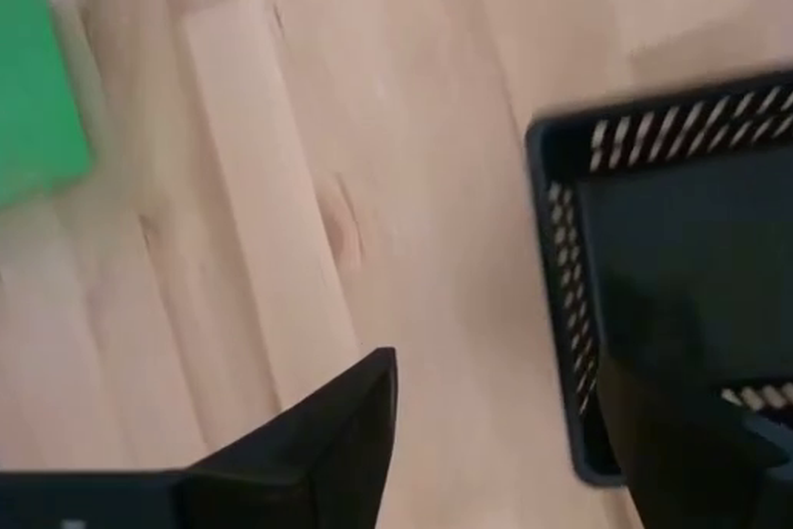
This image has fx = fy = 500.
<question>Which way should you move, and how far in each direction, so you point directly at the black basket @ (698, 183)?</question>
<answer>Right: 0.080 m; up: 0.025 m.</answer>
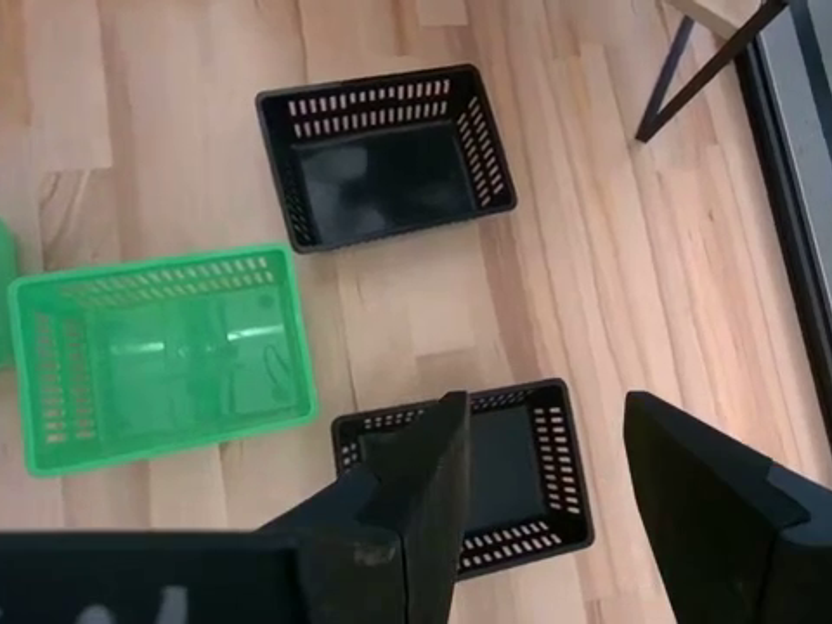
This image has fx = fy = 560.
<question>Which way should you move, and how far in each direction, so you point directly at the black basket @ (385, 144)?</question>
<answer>Left: 0.101 m; up: 0.028 m.</answer>
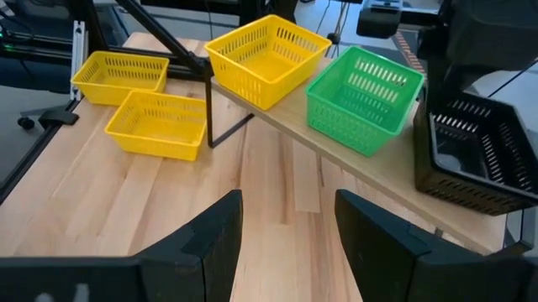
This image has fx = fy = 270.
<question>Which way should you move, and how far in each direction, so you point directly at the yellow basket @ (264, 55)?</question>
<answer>Left: 0.014 m; up: 0.049 m.</answer>
